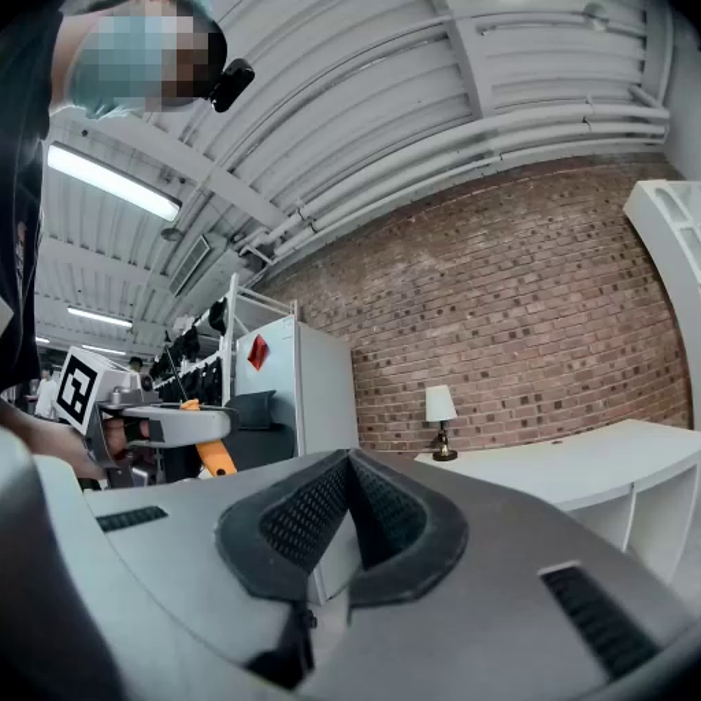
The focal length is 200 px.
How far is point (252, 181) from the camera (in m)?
1.517
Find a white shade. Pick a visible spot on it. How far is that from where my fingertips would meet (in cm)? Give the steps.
Where the fingertips would meet: at (333, 443), depth: about 10.7 cm
White shade: at (438, 403), depth: about 98.9 cm
Forward = object depth - fingertip depth = 98.9 - 10.7 = 88.2 cm
Right of the fingertips: about 48.8 cm
Down from the fingertips: about 24.0 cm
Straight-line distance = sqrt(forward^2 + right^2 + down^2) = sqrt(88.2^2 + 48.8^2 + 24.0^2) = 103.6 cm
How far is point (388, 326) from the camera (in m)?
1.405
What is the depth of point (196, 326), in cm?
168.9
